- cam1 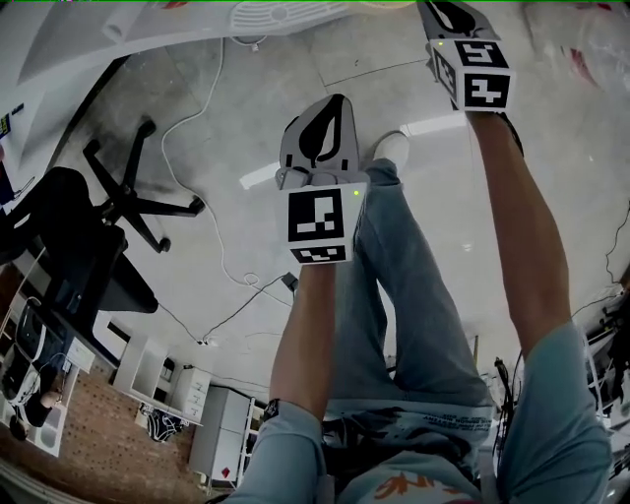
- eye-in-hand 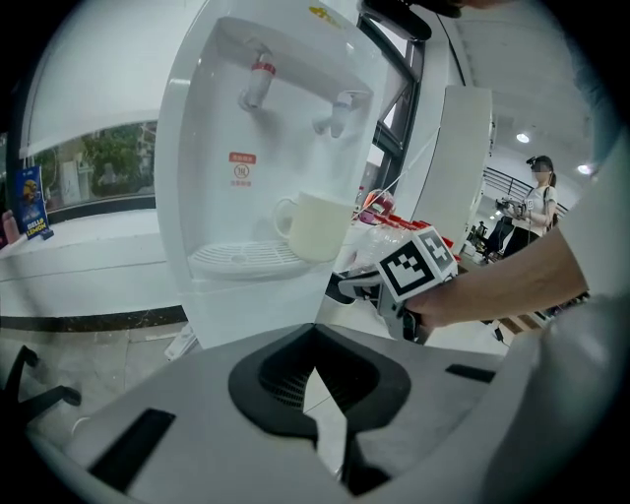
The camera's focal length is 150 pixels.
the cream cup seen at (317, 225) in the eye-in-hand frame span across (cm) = 11
